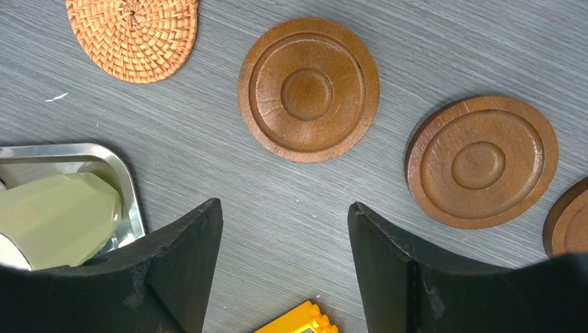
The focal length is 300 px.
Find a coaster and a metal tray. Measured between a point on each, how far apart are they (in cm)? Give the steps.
Coaster: at (309, 82), depth ≈ 23.3 cm
Metal tray: at (29, 162), depth ≈ 28.9 cm
Difference in the image plane ≈ 27.6 cm
Depth difference = 28.9 - 23.3 = 5.6 cm
Straight-line distance = √(difference in the image plane² + depth difference²) = √(27.6² + 5.6²) = 28.2 cm
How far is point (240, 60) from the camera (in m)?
0.239
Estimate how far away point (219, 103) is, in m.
0.252
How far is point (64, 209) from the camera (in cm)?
22.2
